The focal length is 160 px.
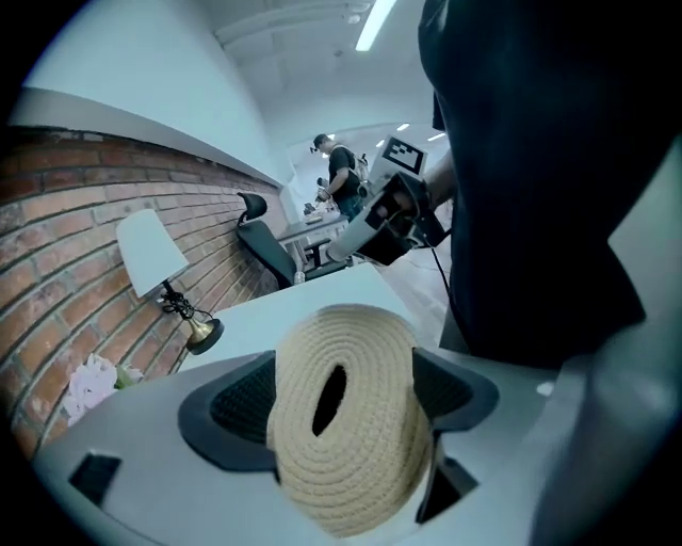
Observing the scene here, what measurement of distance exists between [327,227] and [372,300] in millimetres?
1341

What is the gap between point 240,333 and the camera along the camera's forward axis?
1.222 feet

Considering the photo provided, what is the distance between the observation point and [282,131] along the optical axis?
191.4cm

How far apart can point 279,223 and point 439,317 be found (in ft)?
6.810

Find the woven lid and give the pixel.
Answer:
(352, 426)

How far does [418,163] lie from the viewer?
7.23 inches

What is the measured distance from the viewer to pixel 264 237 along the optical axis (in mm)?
1016

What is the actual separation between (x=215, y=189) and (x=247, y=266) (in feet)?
1.626

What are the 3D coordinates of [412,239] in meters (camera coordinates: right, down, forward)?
(0.103, -0.050, 0.226)

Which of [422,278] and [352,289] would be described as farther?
[422,278]

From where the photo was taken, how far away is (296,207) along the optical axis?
2.658 m

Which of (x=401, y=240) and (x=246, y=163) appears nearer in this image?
(x=401, y=240)

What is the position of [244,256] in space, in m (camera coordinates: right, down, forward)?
(-0.609, -0.102, 0.901)

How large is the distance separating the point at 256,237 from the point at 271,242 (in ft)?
0.590

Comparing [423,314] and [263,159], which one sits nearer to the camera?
[423,314]

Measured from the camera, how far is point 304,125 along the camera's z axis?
6.317ft

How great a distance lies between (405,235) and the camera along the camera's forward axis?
23.2 cm

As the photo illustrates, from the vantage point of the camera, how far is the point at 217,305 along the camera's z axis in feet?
1.835
